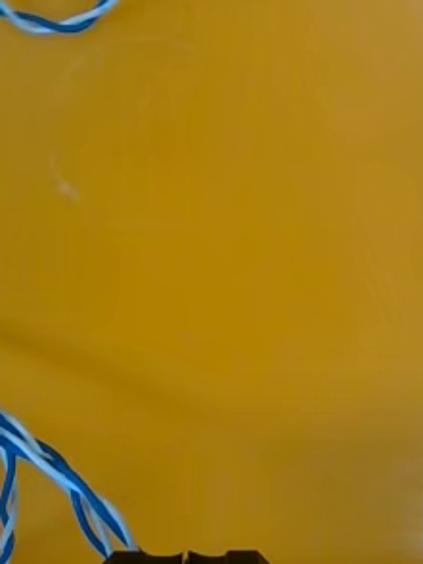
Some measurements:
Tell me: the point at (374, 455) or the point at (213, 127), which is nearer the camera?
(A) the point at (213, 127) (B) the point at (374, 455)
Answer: A
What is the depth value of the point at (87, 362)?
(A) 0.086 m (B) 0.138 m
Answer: B
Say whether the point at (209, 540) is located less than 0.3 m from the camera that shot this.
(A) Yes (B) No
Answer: A
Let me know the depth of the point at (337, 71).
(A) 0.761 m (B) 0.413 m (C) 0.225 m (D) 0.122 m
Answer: D
